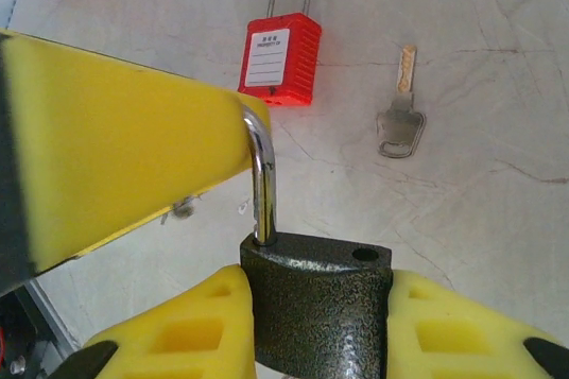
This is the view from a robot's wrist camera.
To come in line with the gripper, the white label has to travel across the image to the right.
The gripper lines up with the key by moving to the right.
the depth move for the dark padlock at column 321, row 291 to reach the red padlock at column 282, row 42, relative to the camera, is farther
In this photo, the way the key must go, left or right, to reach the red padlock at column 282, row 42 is left.
